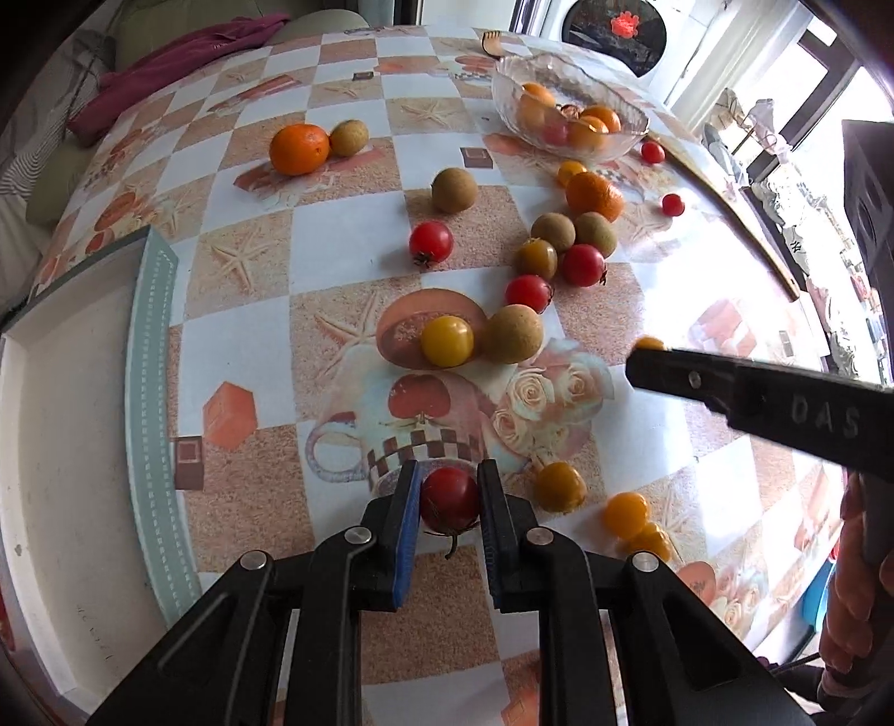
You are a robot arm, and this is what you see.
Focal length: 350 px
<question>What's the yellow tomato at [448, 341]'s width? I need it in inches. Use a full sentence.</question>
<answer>The real width of the yellow tomato at [448, 341] is roughly 0.9 inches.</answer>
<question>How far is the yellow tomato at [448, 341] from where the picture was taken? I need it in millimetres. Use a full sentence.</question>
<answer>Relative to the camera, the yellow tomato at [448, 341] sits at a depth of 139 millimetres.</answer>
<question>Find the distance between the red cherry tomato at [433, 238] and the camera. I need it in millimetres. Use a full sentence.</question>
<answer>The red cherry tomato at [433, 238] has a depth from the camera of 152 millimetres.</answer>
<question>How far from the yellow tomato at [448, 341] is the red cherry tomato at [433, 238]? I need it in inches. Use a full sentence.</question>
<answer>The estimated distance from the yellow tomato at [448, 341] to the red cherry tomato at [433, 238] is 2.1 inches.</answer>
